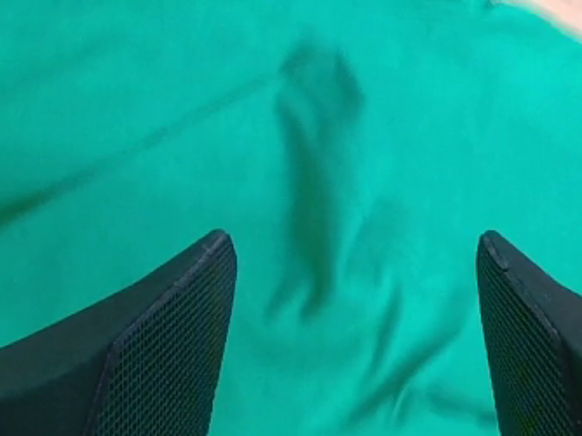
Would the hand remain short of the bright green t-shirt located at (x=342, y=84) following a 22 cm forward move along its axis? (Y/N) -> N.
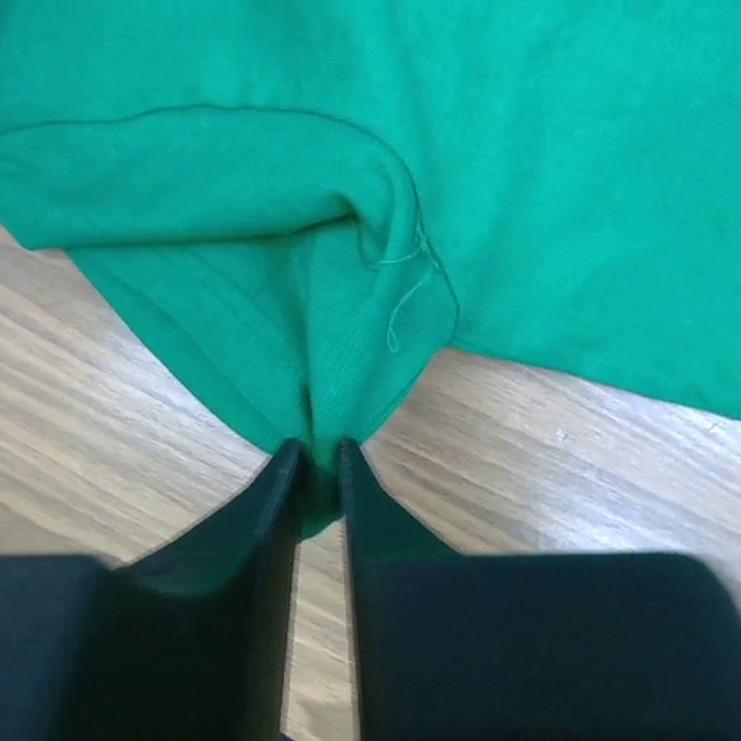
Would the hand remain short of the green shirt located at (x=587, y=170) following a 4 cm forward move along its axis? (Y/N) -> Y.
